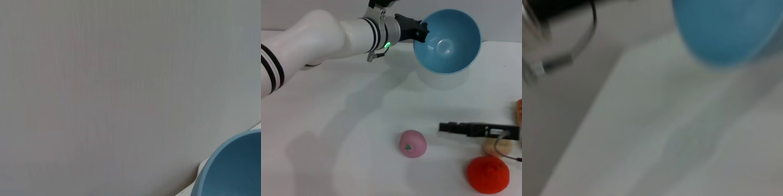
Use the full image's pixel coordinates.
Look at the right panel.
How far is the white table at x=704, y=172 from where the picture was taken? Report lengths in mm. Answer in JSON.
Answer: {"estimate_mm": 370}
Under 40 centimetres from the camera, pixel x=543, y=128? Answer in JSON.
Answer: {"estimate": false}
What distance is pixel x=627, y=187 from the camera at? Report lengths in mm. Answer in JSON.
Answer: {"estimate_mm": 461}
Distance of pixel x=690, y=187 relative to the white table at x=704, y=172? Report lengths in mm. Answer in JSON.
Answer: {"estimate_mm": 23}
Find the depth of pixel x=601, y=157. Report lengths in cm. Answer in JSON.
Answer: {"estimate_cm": 55.8}
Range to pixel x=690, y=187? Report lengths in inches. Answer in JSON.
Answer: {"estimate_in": 14.8}
